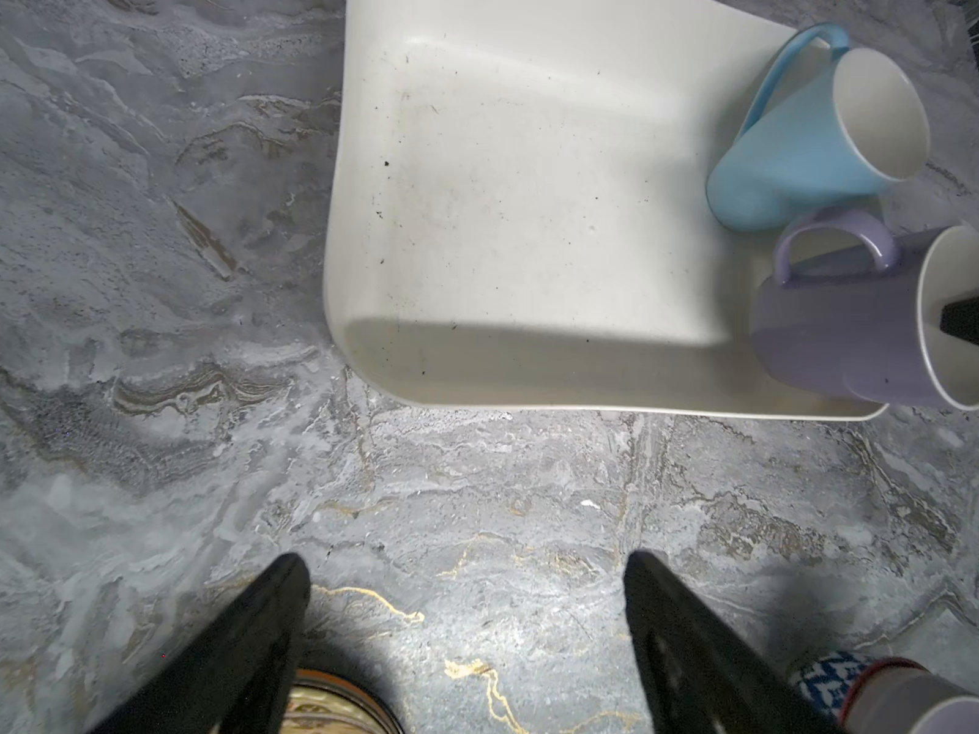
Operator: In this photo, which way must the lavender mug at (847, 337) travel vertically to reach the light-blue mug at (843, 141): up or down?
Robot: Up.
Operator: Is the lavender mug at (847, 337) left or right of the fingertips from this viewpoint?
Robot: Right.
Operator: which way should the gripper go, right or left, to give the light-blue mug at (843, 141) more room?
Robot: Left.
